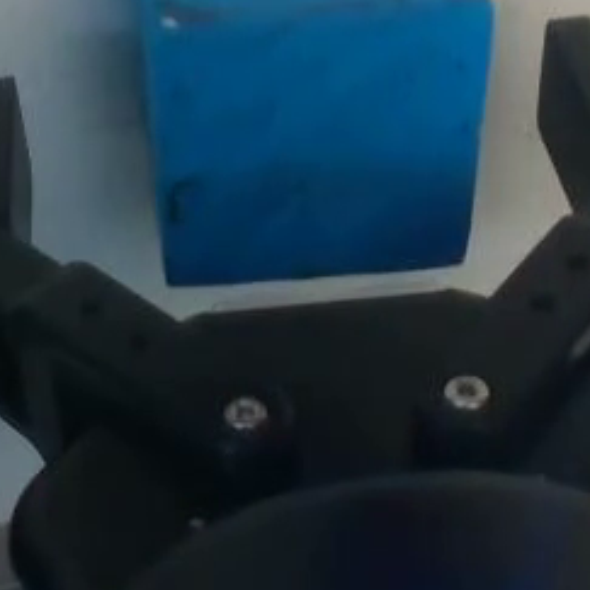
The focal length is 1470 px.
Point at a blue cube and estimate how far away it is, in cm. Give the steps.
Position in the image: (316, 3)
Endpoints: (146, 86), (490, 57)
Apparent size = sqrt((490 - 146)**2 + (86 - 57)**2) = 345 px
Actual size ~ 4.9 cm
Depth = focal length * actual size / apparent size = 1470 * 4.9 / 345 = 20.9 cm
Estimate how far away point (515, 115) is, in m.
0.278
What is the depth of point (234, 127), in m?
0.215
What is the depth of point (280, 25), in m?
0.206
